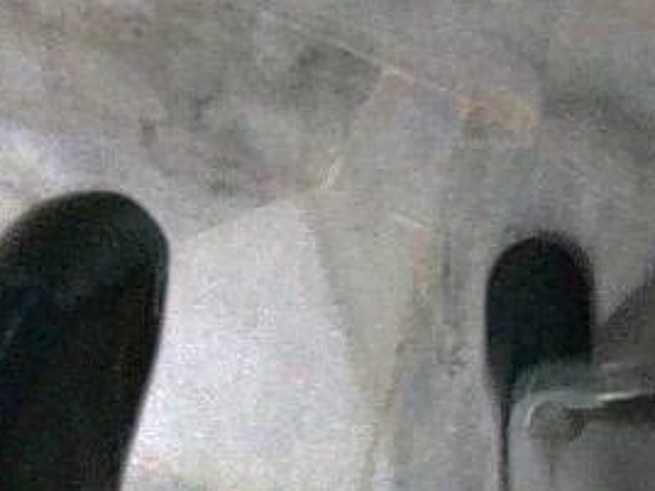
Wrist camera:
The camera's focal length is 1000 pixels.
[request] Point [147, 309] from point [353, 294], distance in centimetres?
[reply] 56.1
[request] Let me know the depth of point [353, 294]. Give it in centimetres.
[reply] 65.7
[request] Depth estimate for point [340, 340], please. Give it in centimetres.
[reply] 66.1
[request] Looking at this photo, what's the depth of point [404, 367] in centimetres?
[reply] 65.5
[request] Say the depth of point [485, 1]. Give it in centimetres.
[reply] 61.9
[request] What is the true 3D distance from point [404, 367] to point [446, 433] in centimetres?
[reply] 5.1
